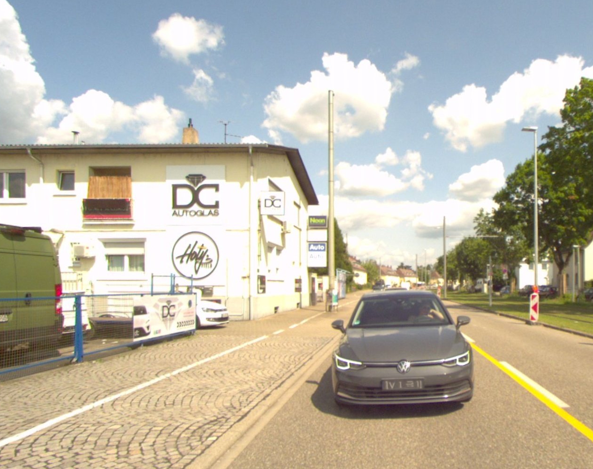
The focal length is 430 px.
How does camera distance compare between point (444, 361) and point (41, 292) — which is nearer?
point (444, 361)

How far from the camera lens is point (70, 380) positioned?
8025 mm

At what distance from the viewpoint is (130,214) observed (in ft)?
65.7

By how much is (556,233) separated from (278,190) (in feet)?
85.6

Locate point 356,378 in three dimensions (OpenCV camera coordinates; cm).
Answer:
(70, 163, 469)

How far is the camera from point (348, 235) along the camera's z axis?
255 ft

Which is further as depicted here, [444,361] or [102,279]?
[102,279]

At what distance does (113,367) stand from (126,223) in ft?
38.3

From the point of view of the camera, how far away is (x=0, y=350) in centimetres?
749

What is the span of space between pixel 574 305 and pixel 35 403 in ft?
103

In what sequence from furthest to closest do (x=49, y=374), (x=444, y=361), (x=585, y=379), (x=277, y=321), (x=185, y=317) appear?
(x=277, y=321)
(x=185, y=317)
(x=49, y=374)
(x=585, y=379)
(x=444, y=361)

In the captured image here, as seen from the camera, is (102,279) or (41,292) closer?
(41,292)

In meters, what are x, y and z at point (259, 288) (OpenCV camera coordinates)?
(-1.37, 2.33, 18.79)

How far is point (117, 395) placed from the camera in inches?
270

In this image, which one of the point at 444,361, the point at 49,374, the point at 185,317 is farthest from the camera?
the point at 185,317

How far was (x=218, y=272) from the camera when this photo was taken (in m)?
19.0

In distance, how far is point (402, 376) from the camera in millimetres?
4367

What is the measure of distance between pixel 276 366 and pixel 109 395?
296 cm

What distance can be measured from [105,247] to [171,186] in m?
3.87

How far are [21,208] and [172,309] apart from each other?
1239 centimetres

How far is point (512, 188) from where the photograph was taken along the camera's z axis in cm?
3686

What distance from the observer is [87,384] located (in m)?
7.65

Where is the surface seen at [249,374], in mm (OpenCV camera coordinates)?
(-789, 2588, 8003)
